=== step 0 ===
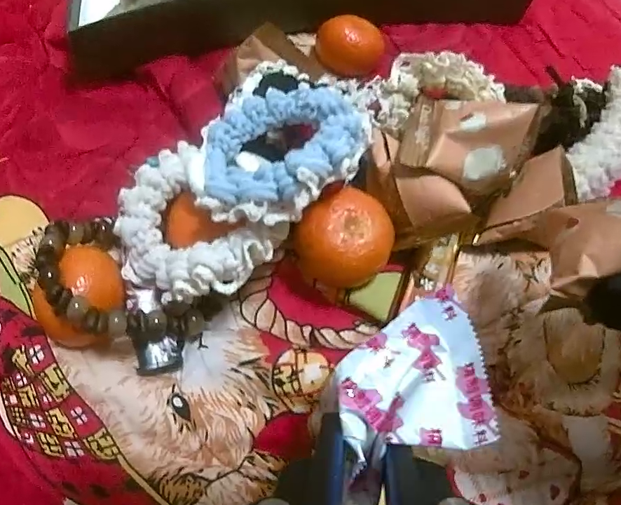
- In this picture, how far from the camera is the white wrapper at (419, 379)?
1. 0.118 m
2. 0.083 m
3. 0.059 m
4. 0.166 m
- 1. 0.118 m
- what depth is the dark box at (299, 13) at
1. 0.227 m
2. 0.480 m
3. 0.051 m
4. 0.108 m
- 1. 0.227 m
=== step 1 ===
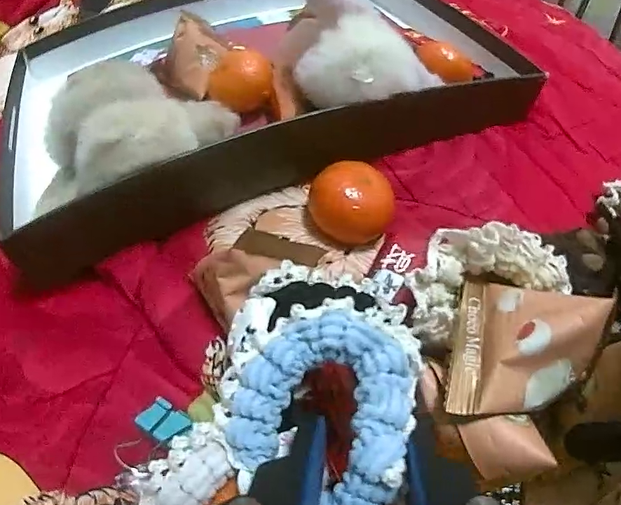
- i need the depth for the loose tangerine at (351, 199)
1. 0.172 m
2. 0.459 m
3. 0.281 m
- 1. 0.172 m
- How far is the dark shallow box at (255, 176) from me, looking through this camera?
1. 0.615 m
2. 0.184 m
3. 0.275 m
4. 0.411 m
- 2. 0.184 m
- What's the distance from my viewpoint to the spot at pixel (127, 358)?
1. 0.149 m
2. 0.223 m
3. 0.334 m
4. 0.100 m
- 1. 0.149 m
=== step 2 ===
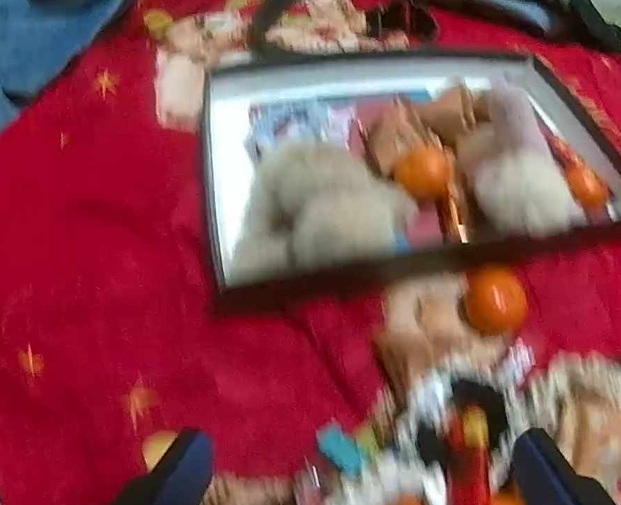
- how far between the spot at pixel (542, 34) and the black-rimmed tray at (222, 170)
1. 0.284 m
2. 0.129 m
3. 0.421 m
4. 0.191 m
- 3. 0.421 m
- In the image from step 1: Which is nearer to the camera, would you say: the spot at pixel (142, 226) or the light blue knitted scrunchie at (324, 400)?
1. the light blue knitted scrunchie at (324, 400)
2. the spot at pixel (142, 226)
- 1. the light blue knitted scrunchie at (324, 400)
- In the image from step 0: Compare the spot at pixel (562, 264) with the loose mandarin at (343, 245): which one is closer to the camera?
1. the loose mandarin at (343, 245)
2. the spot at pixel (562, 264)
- 2. the spot at pixel (562, 264)
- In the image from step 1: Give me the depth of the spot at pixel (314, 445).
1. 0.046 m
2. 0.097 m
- 2. 0.097 m
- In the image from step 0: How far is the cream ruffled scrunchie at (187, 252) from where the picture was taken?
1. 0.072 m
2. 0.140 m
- 2. 0.140 m
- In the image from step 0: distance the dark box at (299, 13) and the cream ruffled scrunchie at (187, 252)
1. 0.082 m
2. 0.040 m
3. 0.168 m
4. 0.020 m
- 3. 0.168 m
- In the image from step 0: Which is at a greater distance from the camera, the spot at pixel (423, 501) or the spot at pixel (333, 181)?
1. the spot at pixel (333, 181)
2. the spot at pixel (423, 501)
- 1. the spot at pixel (333, 181)
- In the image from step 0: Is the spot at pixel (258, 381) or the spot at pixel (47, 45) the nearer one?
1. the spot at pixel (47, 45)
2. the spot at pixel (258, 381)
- 2. the spot at pixel (258, 381)
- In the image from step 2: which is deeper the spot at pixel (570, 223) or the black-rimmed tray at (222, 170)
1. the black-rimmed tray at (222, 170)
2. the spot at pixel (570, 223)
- 1. the black-rimmed tray at (222, 170)
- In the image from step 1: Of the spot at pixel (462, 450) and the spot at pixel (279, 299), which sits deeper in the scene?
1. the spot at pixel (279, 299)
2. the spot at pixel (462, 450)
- 1. the spot at pixel (279, 299)
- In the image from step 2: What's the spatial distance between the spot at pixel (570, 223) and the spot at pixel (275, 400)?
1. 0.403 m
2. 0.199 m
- 2. 0.199 m
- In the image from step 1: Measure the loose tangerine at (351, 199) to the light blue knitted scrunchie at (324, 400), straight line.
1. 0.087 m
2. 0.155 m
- 1. 0.087 m
